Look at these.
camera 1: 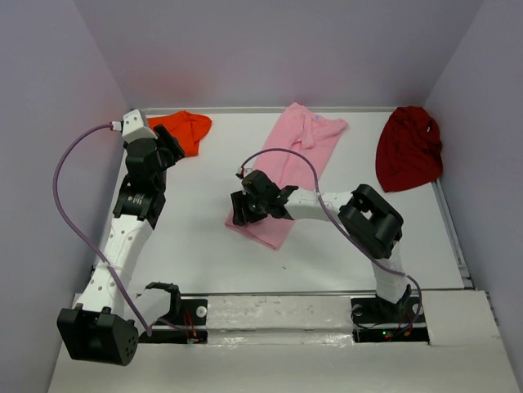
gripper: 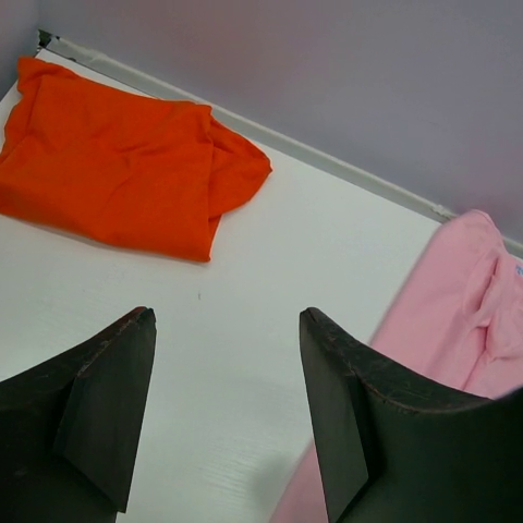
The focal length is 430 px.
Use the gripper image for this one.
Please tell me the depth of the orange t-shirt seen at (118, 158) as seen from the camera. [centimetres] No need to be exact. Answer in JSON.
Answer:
{"result_cm": 46}
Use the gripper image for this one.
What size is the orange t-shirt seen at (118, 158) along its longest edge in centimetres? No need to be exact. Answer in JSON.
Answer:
{"result_cm": 27}
